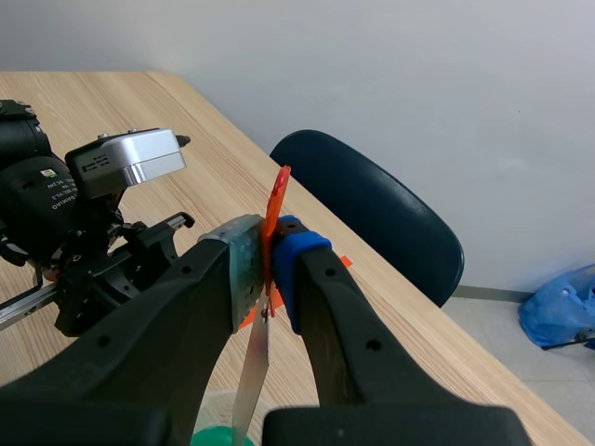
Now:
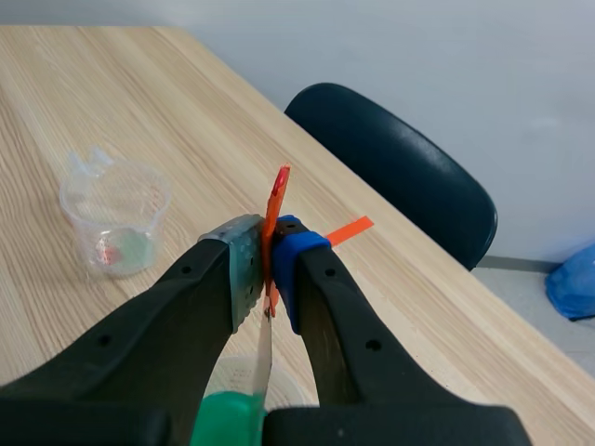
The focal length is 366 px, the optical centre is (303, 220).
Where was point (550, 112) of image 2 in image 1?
[515, 154]
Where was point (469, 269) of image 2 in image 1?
[440, 306]
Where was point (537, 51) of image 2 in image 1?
[500, 101]
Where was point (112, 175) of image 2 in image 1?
hidden
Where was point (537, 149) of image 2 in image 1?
[505, 187]
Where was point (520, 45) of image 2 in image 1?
[485, 96]
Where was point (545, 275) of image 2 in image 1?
[518, 305]
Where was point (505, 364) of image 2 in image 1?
[472, 396]
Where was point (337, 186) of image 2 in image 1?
[318, 227]
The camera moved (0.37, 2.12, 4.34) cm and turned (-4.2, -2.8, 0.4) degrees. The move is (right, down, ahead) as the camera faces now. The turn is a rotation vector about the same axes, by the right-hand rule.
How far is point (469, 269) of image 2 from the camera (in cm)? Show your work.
Match in image 1: (440, 306)
Lens distortion: small
Corrected for the turn = (440, 306) rotated by (4.2, 2.8, -0.4) degrees = (459, 278)
Shift in x = 459 − 469 = -10 px
Pixels from centre = 459 − 303 = 156 px
Depth = (focal length × move right − pixels from centre × move ahead) ÷ shift = (366 × 0.37 − 156 × 4.34) ÷ (-10) = (135.42 − 677.04) ÷ (-10) = -541.62 ÷ (-10) = 54.2 cm
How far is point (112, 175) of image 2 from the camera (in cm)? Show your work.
Match in image 1: hidden, so can't triangulate
Depth by eye ≈ 36.4 cm
